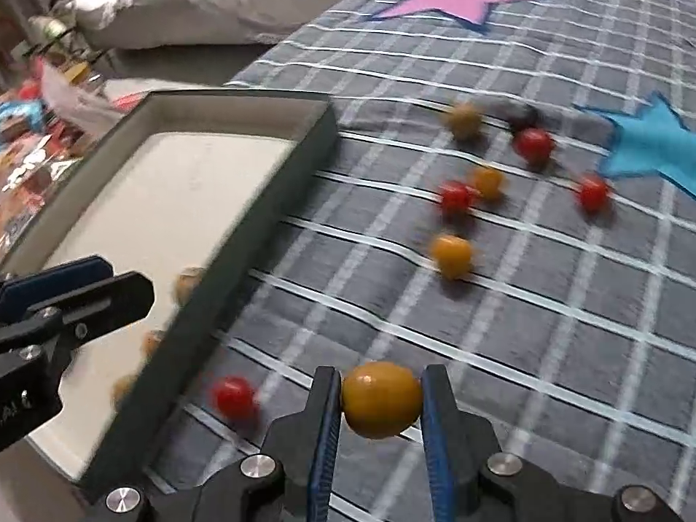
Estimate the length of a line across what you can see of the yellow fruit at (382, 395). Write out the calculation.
Physical span ≈ 2.1 cm
Opposite edges: (382, 361), (382, 438)
Span in pixels = 438 - 361 = 77 px
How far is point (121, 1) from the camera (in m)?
1.643
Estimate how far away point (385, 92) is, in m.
0.349
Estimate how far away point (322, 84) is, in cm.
37.2
